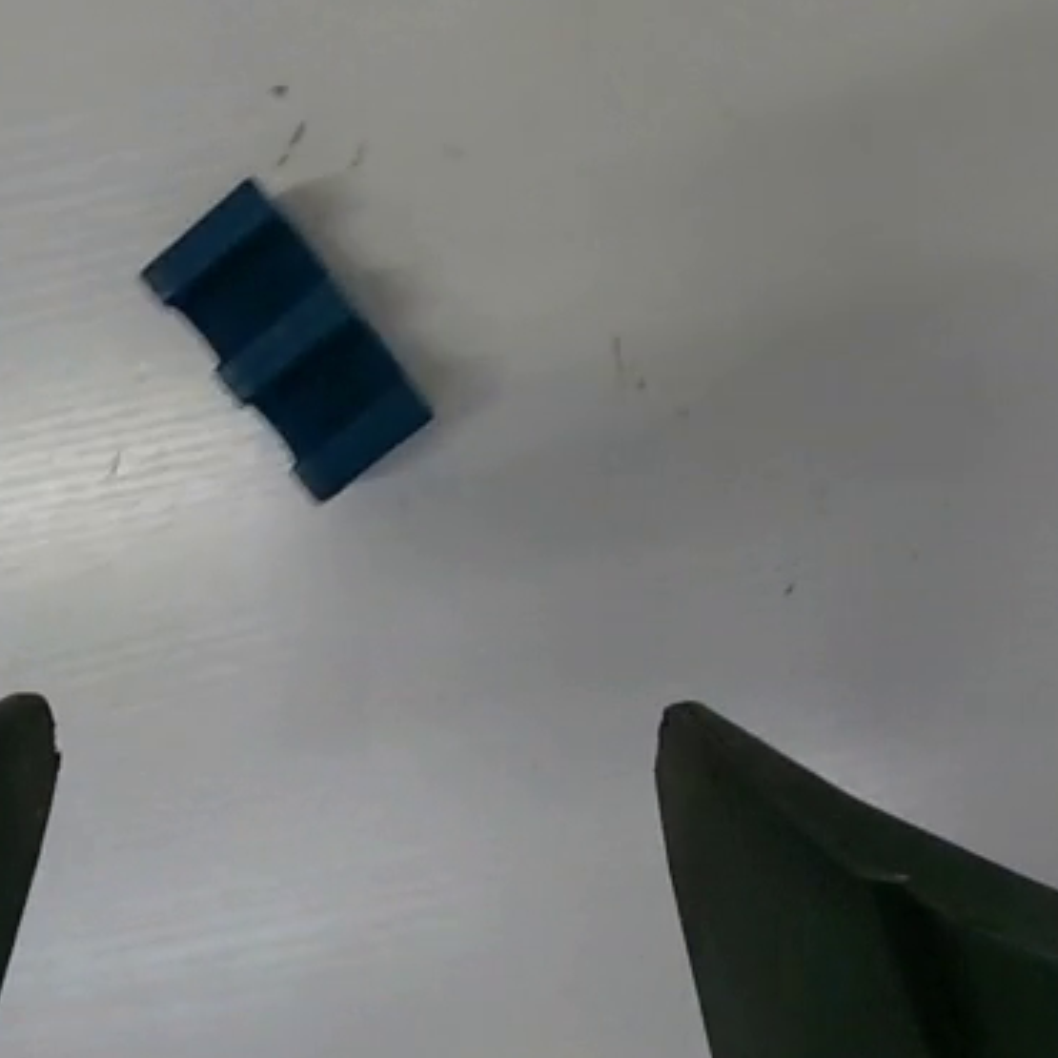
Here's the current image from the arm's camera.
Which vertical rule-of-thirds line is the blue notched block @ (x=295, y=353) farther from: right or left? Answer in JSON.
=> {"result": "right"}
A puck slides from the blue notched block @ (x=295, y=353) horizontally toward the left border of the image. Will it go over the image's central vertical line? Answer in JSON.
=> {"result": "no"}
